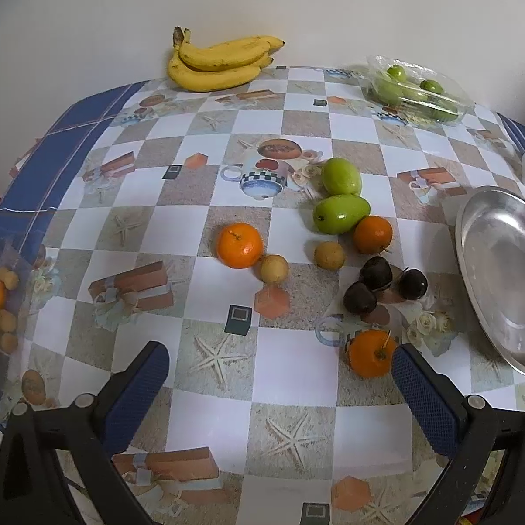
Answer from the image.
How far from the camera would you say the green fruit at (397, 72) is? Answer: 364mm
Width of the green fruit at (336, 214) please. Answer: 35mm
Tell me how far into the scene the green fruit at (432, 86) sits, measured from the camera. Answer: 362mm
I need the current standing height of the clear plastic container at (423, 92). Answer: 56mm
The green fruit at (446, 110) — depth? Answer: 324mm
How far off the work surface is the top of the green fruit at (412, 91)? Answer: 52mm
